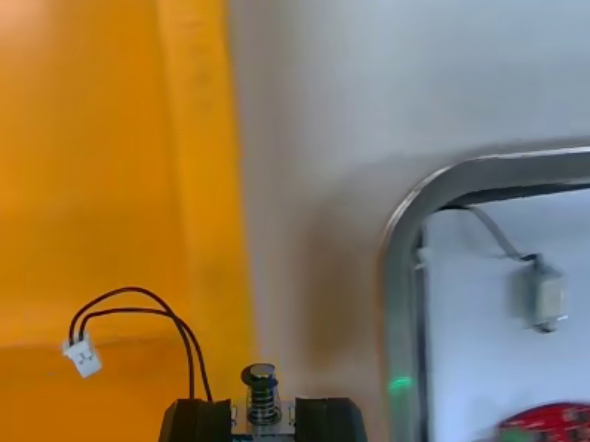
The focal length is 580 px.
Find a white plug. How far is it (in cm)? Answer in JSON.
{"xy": [85, 358], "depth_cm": 22.3}
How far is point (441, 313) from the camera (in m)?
0.24
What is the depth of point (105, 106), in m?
0.21
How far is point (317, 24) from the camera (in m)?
0.21
